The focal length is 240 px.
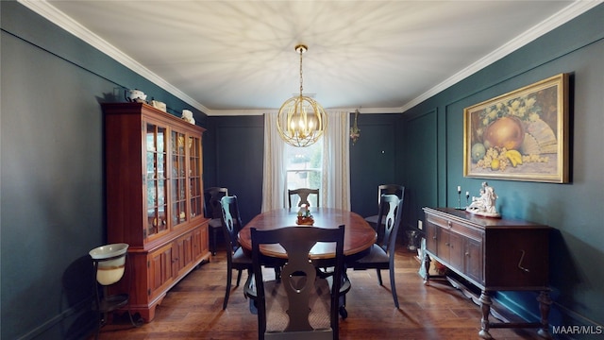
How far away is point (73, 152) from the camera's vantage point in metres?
1.87

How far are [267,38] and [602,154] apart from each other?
2.49 meters

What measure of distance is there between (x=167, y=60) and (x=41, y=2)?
37.2 inches

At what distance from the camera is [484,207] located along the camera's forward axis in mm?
2238

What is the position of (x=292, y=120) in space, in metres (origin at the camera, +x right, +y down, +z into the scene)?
(-0.10, -0.52, 2.54)

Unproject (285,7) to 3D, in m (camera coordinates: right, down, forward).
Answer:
(-0.11, -1.12, 1.65)

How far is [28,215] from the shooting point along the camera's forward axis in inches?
61.0

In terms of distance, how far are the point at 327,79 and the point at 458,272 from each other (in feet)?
8.10

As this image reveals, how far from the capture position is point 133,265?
2.11 meters

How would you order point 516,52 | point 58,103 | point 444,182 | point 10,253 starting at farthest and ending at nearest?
1. point 444,182
2. point 516,52
3. point 58,103
4. point 10,253

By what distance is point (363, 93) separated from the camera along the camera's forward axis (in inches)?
140

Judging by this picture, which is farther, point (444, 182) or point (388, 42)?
point (444, 182)

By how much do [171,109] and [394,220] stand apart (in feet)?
10.2

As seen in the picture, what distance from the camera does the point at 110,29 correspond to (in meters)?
1.92

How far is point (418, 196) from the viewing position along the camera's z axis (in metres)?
3.91

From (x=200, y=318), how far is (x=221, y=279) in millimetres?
761

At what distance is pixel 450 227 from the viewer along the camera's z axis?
2.27m

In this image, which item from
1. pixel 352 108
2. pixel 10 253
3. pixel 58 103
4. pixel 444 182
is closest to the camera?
pixel 10 253

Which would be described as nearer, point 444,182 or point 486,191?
point 486,191

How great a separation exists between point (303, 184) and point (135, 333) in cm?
313

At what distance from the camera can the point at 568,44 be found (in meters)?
1.74

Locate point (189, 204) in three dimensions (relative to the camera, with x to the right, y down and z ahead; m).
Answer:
(-1.43, 0.44, 3.05)
